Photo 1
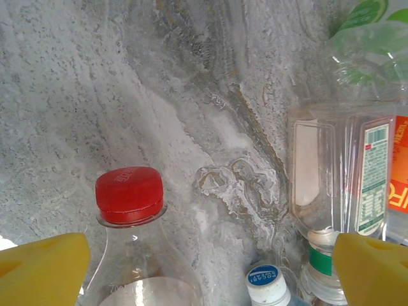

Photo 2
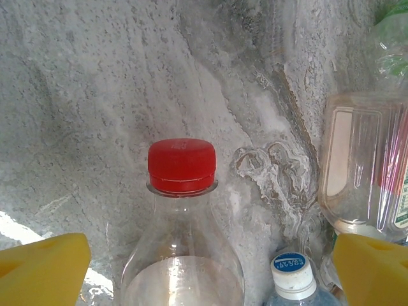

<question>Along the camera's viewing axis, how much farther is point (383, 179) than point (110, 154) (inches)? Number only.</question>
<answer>1.2</answer>
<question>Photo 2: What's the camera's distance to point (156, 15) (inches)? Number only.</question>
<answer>4.9</answer>
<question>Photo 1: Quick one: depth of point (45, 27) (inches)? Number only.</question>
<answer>4.6</answer>
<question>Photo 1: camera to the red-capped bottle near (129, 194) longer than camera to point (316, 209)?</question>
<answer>Nope</answer>
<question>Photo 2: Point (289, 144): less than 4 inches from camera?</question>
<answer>Nope</answer>
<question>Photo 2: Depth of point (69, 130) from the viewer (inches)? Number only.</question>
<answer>4.6</answer>
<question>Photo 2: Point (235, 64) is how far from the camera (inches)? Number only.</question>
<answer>5.9</answer>
